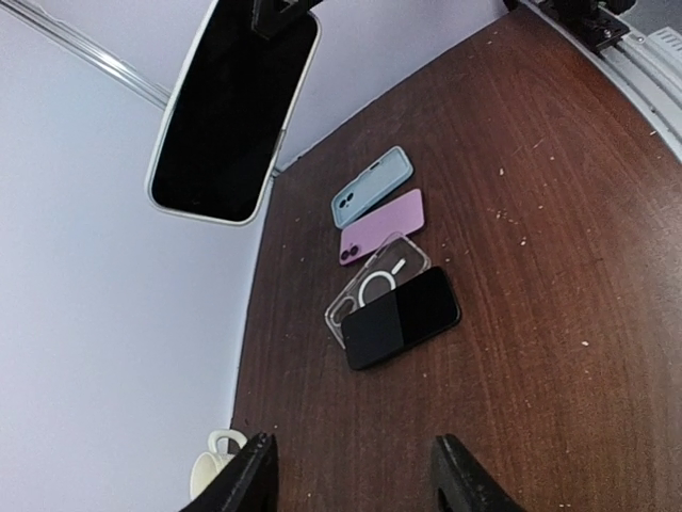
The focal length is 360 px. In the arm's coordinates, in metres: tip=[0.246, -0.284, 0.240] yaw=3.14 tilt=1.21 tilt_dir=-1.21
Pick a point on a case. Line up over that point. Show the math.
Case: at (399, 260)
Going straight down, the gripper lands at: (551, 461)
Offset right in the image ≈ -0.127 m
Offset up in the image ≈ 0.259 m
Image right, in the arm's axes = (cos(yaw), sin(yaw)) = (cos(3.14), sin(3.14)) = (-1.000, 0.002)
Image up, in the arm's axes = (-sin(yaw), cos(yaw)) = (-0.002, -1.000)
Move = offset right * image right + offset up * image up = -0.127 * (-1.000, 0.002) + 0.259 * (-0.002, -1.000) = (0.126, -0.259) m
New position = tip + move = (0.246, -0.284) + (0.126, -0.259) = (0.372, -0.543) m
Length of the move = sqrt(0.126^2 + (-0.259)^2) = 0.288 m
Lined up already (within 0.02 m)? 0.288 >= 0.02, so no
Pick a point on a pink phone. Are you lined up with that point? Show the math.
Pink phone: at (401, 216)
Going straight down, the gripper lands at: (551, 461)
Offset right in the image ≈ -0.114 m
Offset up in the image ≈ 0.323 m
Image right, in the arm's axes = (cos(yaw), sin(yaw)) = (cos(3.14), sin(3.14)) = (-1.000, 0.002)
Image up, in the arm's axes = (-sin(yaw), cos(yaw)) = (-0.002, -1.000)
Move = offset right * image right + offset up * image up = -0.114 * (-1.000, 0.002) + 0.323 * (-0.002, -1.000) = (0.113, -0.323) m
New position = tip + move = (0.246, -0.284) + (0.113, -0.323) = (0.359, -0.607) m
Length of the move = sqrt(0.113^2 + (-0.323)^2) = 0.342 m
Lined up (within 0.02 m)? 0.342 >= 0.02, so no
